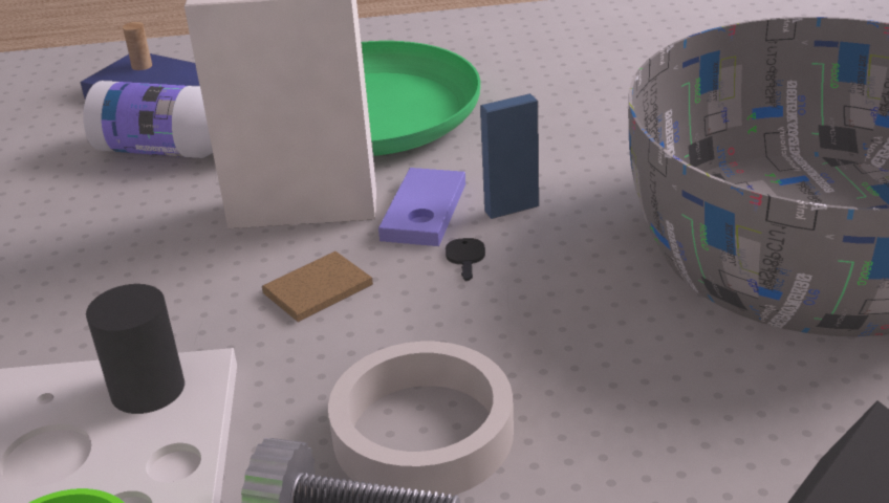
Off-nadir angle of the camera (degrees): 56 degrees
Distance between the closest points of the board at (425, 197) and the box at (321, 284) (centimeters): 3 cm
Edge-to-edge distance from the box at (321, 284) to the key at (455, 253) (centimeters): 5 cm
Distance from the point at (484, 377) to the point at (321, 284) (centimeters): 15 cm
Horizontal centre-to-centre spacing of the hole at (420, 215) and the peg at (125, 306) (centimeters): 22 cm
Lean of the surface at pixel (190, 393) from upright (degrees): 90 degrees
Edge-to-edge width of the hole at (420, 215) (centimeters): 2 cm
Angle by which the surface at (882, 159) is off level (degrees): 64 degrees
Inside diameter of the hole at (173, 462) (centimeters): 3 cm
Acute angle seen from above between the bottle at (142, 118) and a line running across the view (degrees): 14 degrees
